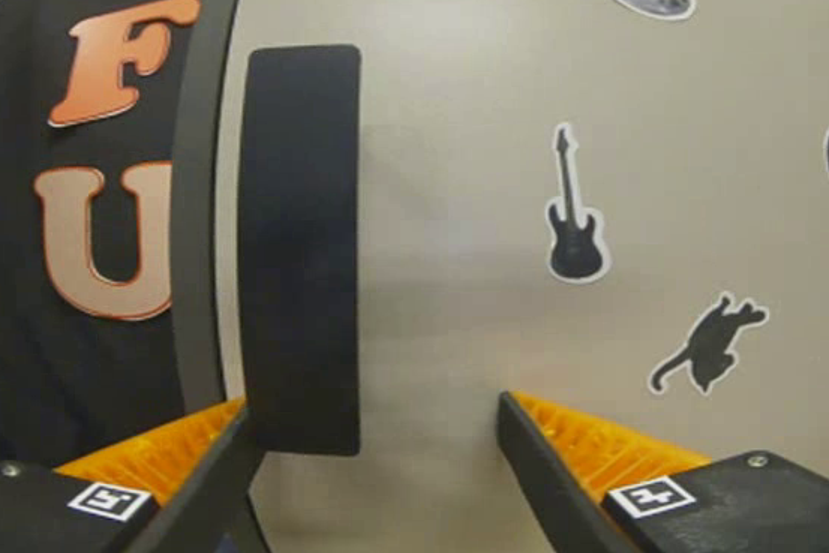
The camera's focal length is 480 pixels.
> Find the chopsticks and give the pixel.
chopsticks not found
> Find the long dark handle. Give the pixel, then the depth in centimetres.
(x=300, y=246), 11.9 centimetres
